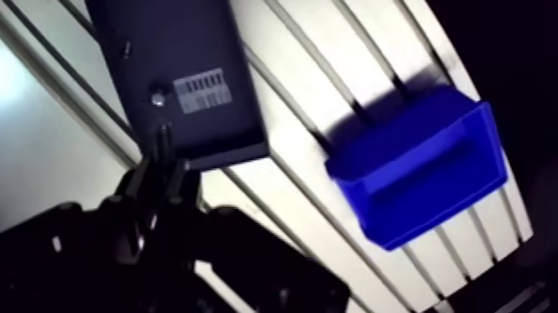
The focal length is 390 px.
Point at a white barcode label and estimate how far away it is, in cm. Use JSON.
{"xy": [203, 93], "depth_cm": 37.5}
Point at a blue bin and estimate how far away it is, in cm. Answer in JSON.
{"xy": [421, 166], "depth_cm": 40.2}
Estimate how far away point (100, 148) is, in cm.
40.5
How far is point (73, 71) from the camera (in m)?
0.385
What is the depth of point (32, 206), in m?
0.443
